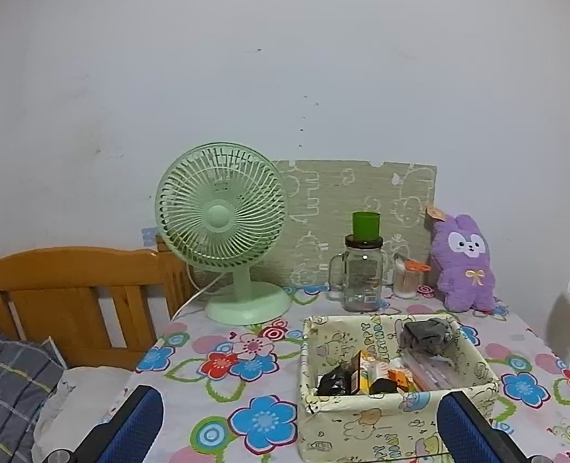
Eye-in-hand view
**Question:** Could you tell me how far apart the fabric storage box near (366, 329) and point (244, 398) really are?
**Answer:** 18.2 cm

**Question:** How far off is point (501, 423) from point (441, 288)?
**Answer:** 35.8 cm

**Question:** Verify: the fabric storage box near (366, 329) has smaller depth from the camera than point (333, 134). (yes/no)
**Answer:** yes

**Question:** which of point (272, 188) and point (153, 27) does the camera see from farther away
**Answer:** point (153, 27)

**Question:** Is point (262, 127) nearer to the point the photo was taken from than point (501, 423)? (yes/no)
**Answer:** no

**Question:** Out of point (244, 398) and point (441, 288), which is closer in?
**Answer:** point (244, 398)

